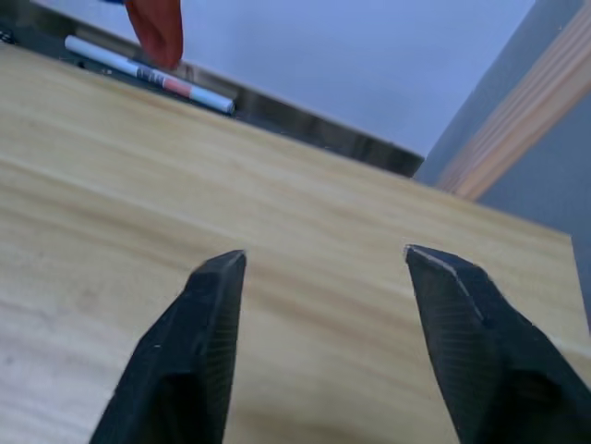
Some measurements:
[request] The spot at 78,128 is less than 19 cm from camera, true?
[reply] No.
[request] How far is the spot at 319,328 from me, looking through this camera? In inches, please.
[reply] Roughly 8.3 in.
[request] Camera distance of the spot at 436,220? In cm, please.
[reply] Roughly 29.3 cm.
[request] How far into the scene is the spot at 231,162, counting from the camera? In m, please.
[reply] Roughly 0.282 m.
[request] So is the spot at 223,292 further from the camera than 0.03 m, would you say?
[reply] Yes.
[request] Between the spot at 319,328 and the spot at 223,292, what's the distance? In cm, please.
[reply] Roughly 14.7 cm.
